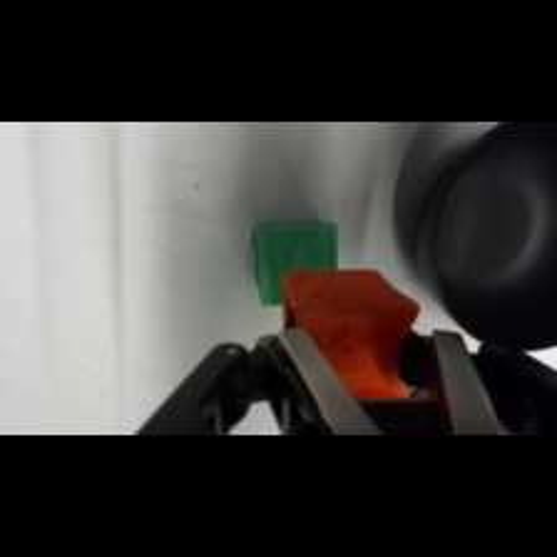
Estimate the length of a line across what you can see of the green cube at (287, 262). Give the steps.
Physical size ≈ 5.7 cm
Edge pixels: (254, 262), (336, 262)
Size in pixels = 336 - 254 = 82 px
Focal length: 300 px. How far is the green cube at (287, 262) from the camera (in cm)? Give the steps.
Depth = focal length · physical size / size in pixels = 300 · 5.7 / 82 = 20.9 cm
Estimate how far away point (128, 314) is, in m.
0.255
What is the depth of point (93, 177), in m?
0.230
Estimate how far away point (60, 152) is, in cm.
22.4
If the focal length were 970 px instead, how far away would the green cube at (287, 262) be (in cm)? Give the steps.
Depth = focal length · physical size / size in pixels = 970 · 5.7 / 82 = 67.4 cm
